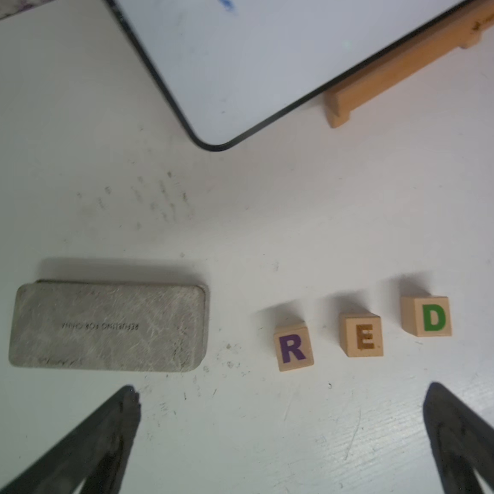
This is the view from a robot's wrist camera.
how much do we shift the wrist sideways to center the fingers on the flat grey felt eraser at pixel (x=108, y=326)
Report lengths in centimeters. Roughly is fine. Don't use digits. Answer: left by fifteen centimetres
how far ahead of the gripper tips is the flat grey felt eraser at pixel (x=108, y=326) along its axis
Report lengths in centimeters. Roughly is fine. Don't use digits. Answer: twelve centimetres
